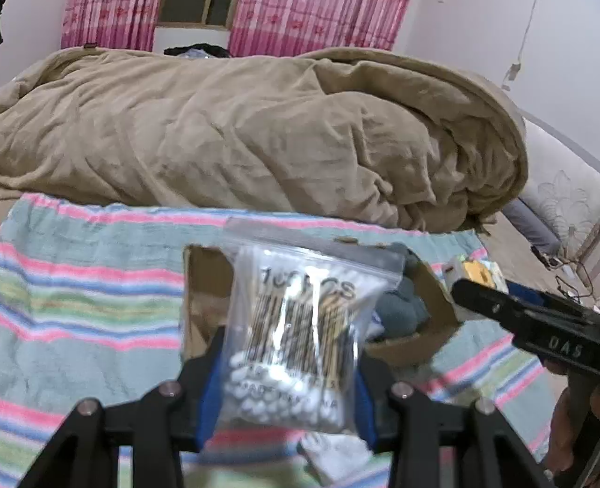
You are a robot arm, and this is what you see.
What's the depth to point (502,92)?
~37.7 cm
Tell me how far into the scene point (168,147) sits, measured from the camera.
~36.4 cm
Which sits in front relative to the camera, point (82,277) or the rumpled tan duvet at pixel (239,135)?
point (82,277)
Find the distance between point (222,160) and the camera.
~37.8 cm
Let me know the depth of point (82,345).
~18.9 cm
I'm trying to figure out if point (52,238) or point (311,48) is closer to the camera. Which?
point (52,238)
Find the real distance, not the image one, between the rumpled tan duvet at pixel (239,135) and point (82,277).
~28.0 cm
